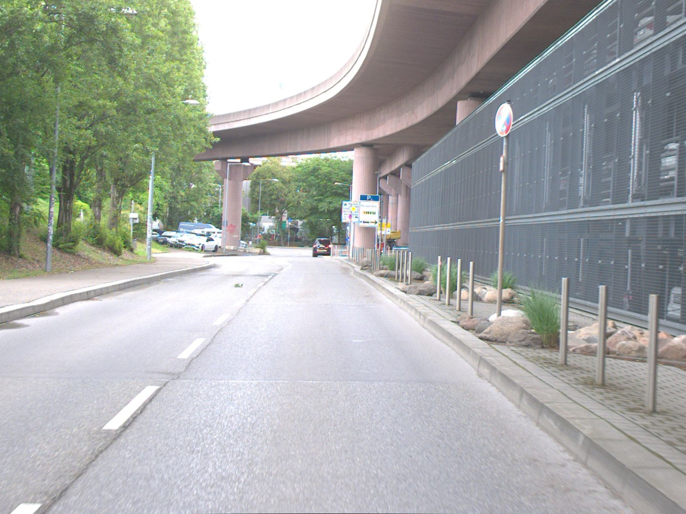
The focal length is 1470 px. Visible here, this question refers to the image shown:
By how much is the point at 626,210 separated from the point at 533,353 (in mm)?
10301

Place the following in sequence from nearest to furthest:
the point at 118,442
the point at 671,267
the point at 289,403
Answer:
the point at 118,442, the point at 289,403, the point at 671,267

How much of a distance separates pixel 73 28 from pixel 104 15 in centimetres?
441

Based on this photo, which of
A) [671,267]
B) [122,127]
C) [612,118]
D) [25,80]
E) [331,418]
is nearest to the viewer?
[331,418]

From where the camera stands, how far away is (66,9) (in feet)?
129

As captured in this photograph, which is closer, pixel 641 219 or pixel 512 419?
pixel 512 419

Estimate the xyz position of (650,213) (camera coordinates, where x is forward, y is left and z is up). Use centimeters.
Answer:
(2410, -503, 70)

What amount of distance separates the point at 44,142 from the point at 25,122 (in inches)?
148

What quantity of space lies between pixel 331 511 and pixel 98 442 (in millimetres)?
2931

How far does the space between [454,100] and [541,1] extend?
33665mm

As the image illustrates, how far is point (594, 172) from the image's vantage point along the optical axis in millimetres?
29560

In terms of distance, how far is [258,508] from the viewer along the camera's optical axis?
8025mm

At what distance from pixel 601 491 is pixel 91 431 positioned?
4.10m

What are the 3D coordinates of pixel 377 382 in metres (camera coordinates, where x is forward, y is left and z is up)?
(14.67, -0.34, -1.25)

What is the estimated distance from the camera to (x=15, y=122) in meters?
40.4

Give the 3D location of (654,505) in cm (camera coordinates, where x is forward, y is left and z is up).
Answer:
(788, -167, -132)

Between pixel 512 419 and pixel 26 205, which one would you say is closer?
pixel 512 419

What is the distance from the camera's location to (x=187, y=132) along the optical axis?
70.5 meters

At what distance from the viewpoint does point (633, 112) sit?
2593cm

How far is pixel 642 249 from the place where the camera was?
24767mm

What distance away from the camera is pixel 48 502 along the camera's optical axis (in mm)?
8115

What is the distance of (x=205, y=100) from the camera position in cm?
7479

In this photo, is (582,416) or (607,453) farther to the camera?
(582,416)
